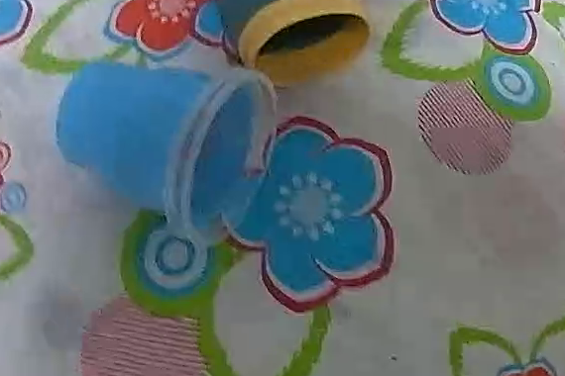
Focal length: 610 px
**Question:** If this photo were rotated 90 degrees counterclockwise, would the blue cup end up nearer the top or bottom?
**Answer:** bottom

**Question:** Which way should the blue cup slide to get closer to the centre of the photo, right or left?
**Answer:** right

